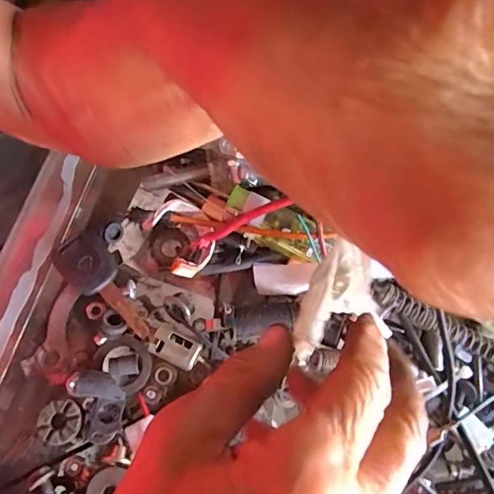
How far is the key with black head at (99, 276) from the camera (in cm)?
26.8
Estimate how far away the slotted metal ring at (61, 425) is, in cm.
24.2
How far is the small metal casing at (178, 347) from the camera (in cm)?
25.6
